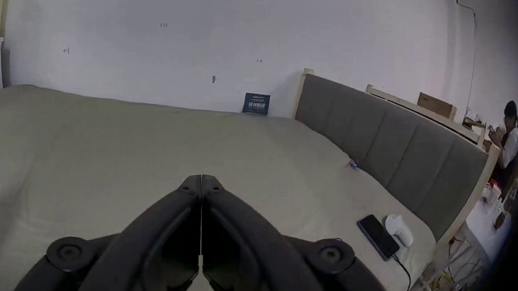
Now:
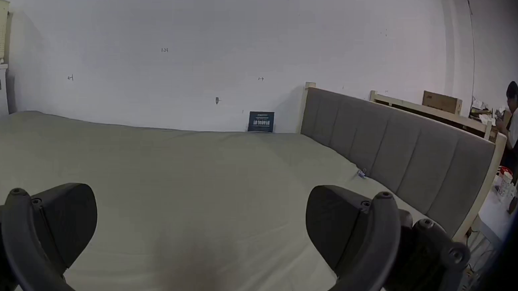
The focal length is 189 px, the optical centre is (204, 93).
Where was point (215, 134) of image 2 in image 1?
[210, 114]
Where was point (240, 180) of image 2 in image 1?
[233, 160]
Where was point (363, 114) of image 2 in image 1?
[359, 105]
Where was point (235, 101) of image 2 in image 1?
[231, 81]
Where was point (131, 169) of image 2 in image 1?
[124, 144]
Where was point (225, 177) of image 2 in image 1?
[218, 156]
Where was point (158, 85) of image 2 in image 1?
[156, 61]
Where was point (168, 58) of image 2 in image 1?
[167, 35]
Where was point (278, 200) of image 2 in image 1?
[271, 182]
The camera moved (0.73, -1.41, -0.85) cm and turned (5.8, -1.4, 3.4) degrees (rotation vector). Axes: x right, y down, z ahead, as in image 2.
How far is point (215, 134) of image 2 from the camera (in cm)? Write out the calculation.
In image 1: (210, 114)
Lens distortion: small
Corrected for the turn = (210, 114) rotated by (-5.8, 1.4, -3.4) degrees = (217, 133)
Shift in x = 217 - 215 = 2 px, too small to triangulate
Estimated depth: about 106.4 cm
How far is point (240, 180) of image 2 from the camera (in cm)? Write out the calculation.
In image 1: (233, 160)
Lens distortion: too large to triangulate
Estimated depth: about 60.9 cm
